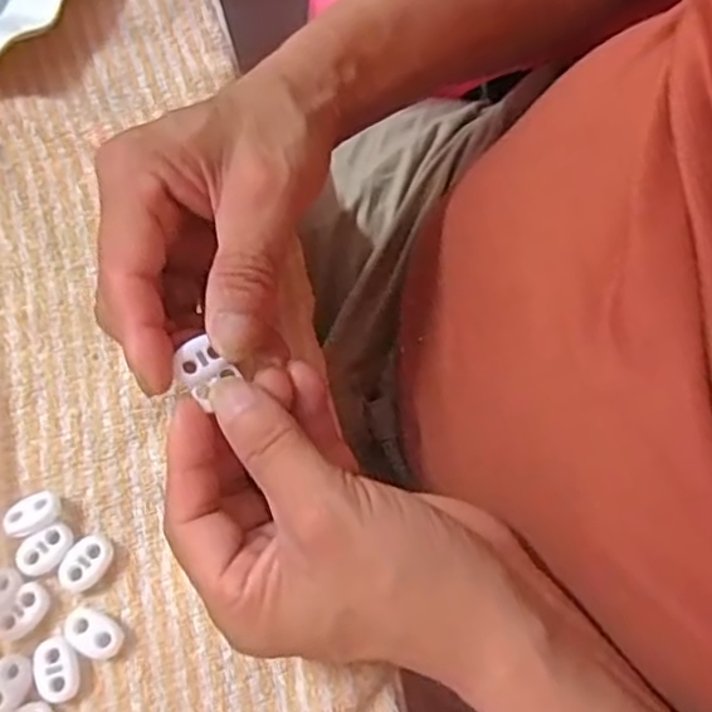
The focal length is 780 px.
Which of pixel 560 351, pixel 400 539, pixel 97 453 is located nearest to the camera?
pixel 400 539

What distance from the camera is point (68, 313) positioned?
1.114ft

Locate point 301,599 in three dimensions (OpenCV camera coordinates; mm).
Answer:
(-17, 76, 242)

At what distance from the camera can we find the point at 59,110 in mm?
368

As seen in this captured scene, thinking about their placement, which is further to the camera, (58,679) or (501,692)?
(58,679)

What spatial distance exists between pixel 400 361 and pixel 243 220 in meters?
0.11

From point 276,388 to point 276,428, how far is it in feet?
0.09

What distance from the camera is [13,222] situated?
1.150ft

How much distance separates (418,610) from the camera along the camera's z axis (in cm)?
23.0

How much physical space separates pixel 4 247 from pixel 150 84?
10.6 cm

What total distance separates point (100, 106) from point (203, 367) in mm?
170

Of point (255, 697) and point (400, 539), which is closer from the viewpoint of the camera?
point (400, 539)

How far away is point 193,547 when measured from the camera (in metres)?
0.26

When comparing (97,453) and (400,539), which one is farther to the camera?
(97,453)

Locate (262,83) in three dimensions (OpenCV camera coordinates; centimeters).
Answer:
(-3.6, -10.3, 29.6)

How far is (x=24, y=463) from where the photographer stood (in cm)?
31.5

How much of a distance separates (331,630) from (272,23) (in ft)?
3.62

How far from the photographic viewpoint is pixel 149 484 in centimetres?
31.5

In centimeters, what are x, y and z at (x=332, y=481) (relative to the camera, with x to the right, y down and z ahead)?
(-0.7, 3.9, 24.2)

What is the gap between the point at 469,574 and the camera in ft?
0.76

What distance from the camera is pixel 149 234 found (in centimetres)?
26.6

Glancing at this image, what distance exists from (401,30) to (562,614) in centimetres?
24.4

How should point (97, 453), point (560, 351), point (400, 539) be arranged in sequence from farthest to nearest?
point (97, 453)
point (560, 351)
point (400, 539)
